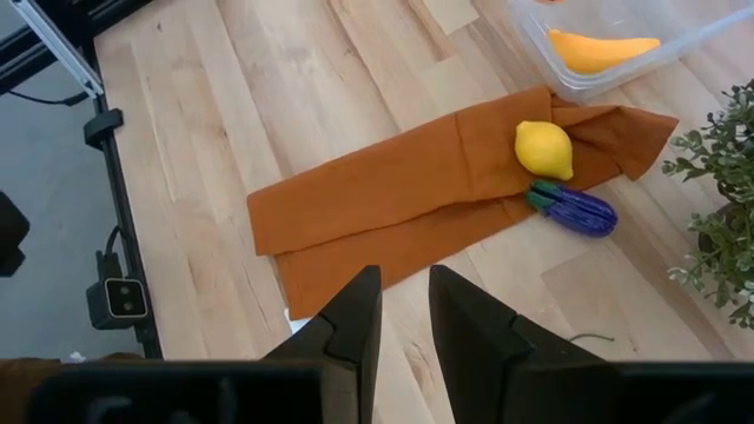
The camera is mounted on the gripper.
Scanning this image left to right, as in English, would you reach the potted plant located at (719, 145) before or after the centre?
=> after
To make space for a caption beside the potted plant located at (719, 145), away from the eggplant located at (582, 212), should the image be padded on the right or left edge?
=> right
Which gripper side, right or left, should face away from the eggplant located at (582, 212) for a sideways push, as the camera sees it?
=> left
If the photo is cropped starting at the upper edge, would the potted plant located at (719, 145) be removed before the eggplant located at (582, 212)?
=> yes
